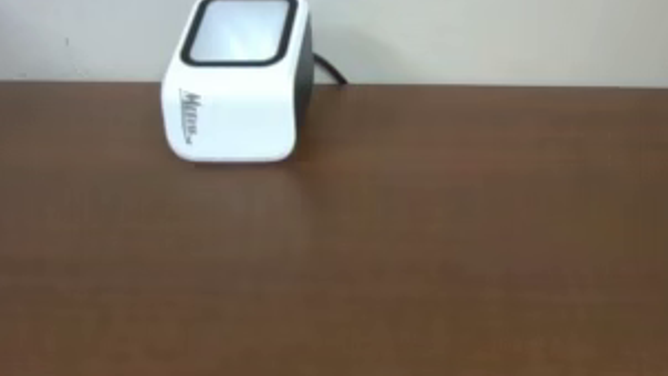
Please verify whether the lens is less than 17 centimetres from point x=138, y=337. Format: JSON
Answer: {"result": false}
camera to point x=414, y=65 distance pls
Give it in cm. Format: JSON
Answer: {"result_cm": 61.6}
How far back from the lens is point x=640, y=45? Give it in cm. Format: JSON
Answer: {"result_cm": 56.6}
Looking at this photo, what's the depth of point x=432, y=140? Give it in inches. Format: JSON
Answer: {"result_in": 20.9}
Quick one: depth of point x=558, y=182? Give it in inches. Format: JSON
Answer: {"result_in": 18.3}
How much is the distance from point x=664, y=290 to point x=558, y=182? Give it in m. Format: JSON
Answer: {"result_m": 0.123}
